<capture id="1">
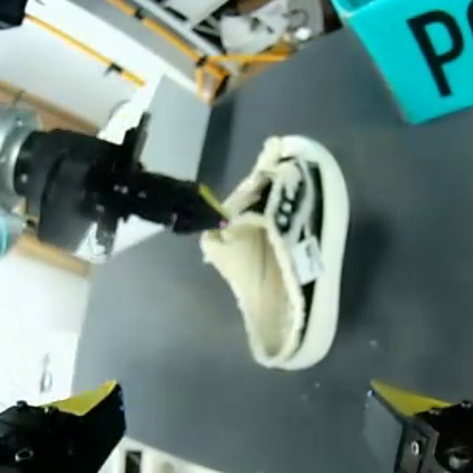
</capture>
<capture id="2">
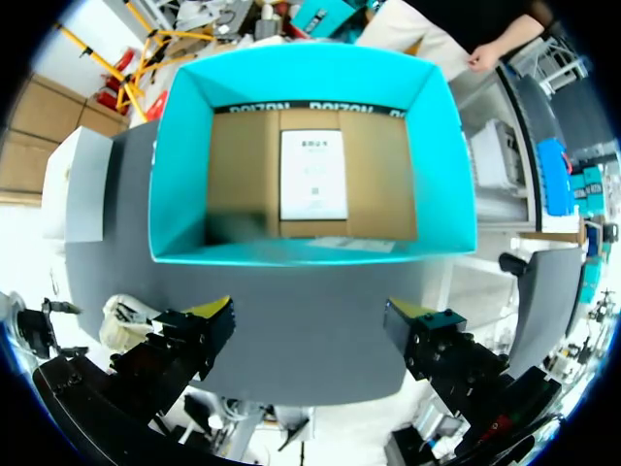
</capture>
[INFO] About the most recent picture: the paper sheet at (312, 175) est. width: 11.2cm
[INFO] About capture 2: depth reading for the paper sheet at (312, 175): 34.5cm
